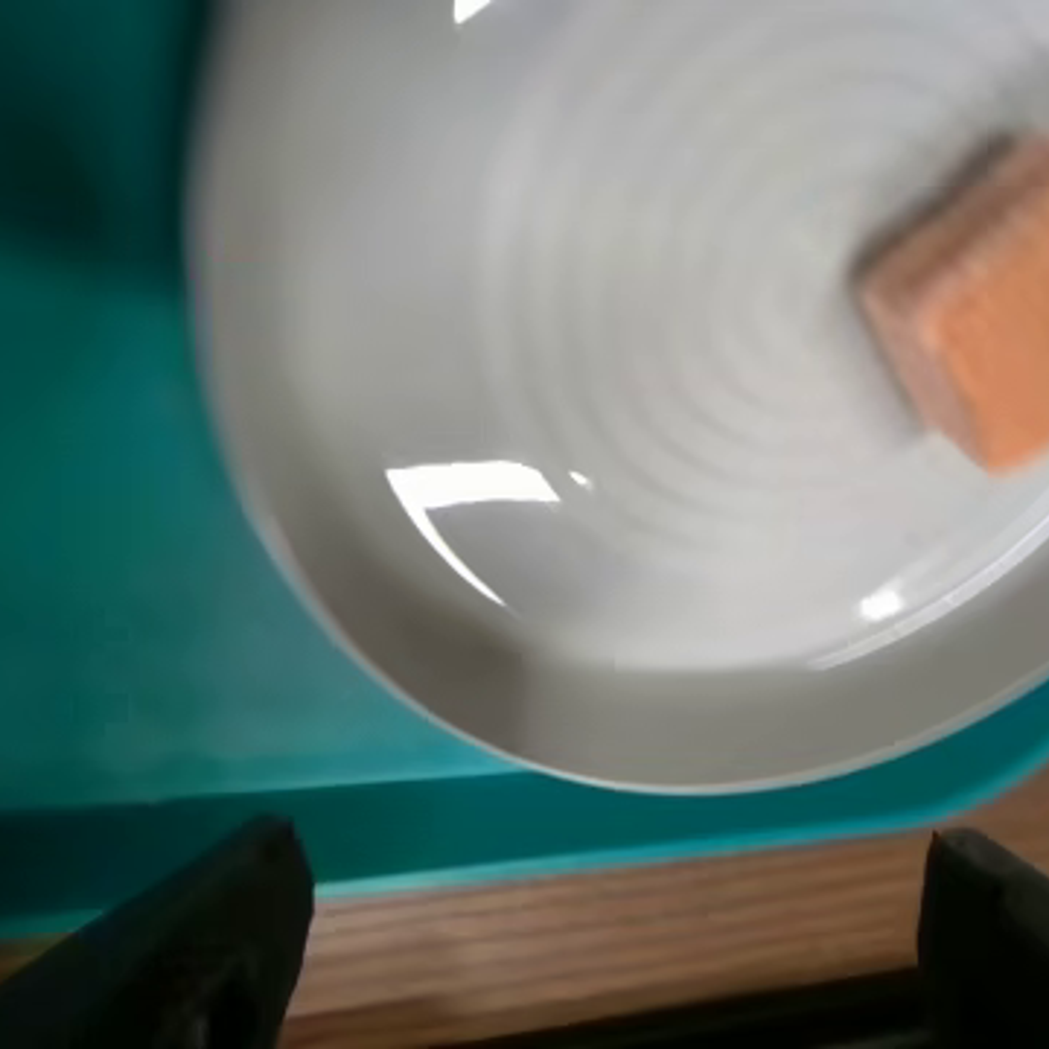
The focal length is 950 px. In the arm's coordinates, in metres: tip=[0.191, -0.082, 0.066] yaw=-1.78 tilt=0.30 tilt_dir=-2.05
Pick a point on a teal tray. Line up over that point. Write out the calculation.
Teal tray: at (21, 683)
Going straight down, the gripper lands at: (488, 520)
Offset right in the picture ≈ -0.074 m
Offset up in the picture ≈ -0.020 m
Picture right, in the arm's axes = (cos(yaw), sin(yaw)) = (cos(-1.78), sin(-1.78)) = (-0.208, -0.978)
Picture up, in the arm's axes = (-sin(yaw), cos(yaw)) = (0.978, -0.208)
Move = offset right * picture right + offset up * picture up = -0.074 * (-0.208, -0.978) + (-0.020) * (0.978, -0.208) = (-0.004, 0.077) m
Target = tip + move = (0.191, -0.082) + (-0.004, 0.077) = (0.187, -0.005) m
Length of the move = sqrt((-0.004)^2 + 0.077^2) = 0.077 m
Lined up before the move (within 0.02 m)? 0.077 >= 0.02, so no
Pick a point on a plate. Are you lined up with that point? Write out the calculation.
Plate: at (625, 523)
Going straight down, the gripper lands at: (488, 520)
Offset right in the picture ≈ 0.023 m
Offset up in the picture ≈ -0.004 m
Picture right, in the arm's axes = (cos(yaw), sin(yaw)) = (cos(-1.78), sin(-1.78)) = (-0.208, -0.978)
Picture up, in the arm's axes = (-sin(yaw), cos(yaw)) = (0.978, -0.208)
Move = offset right * picture right + offset up * picture up = 0.023 * (-0.208, -0.978) + (-0.004) * (0.978, -0.208) = (-0.009, -0.022) m
Target = tip + move = (0.191, -0.082) + (-0.009, -0.022) = (0.182, -0.104) m
Length of the move = sqrt((-0.009)^2 + (-0.022)^2) = 0.024 m
Lined up (within 0.02 m)? 0.024 >= 0.02, so no
